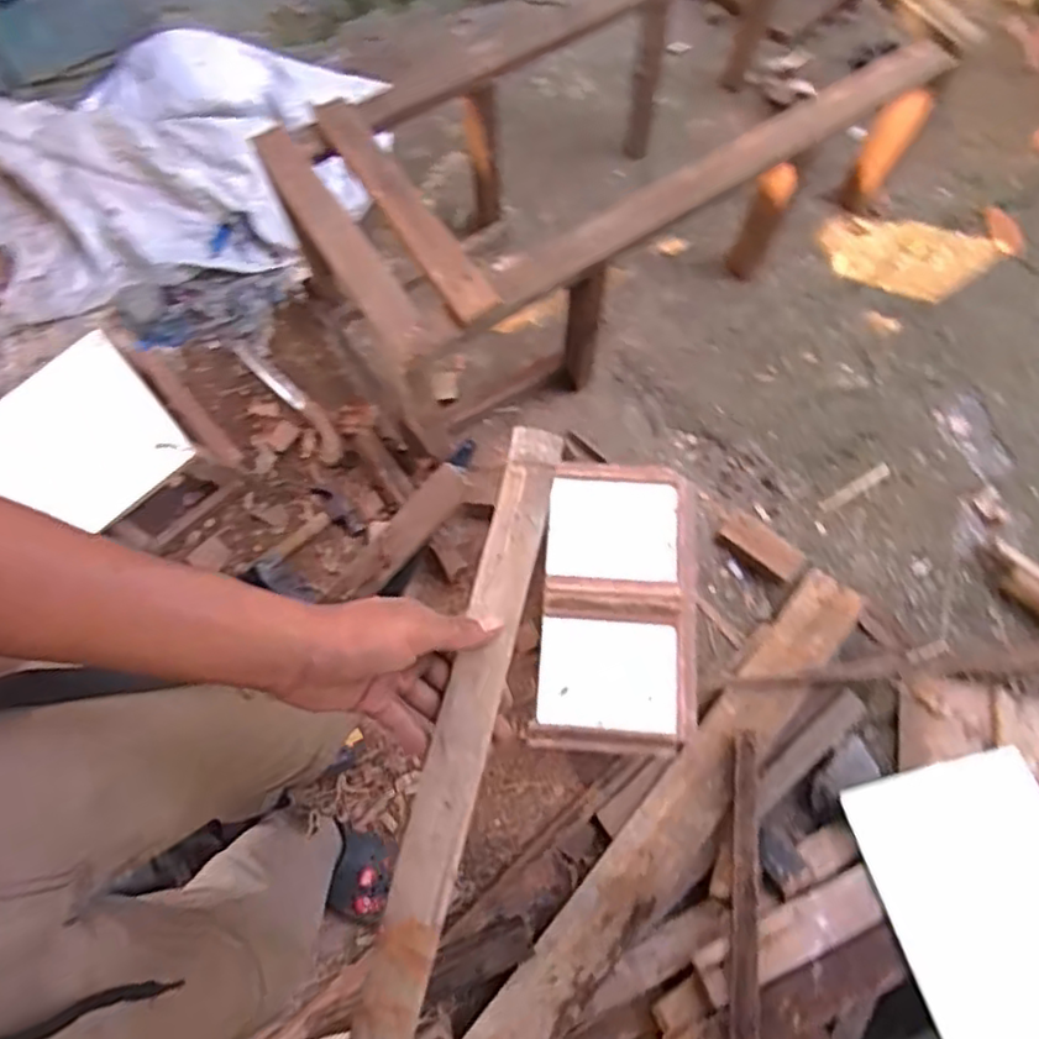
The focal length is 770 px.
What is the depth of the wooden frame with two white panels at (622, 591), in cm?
103.4
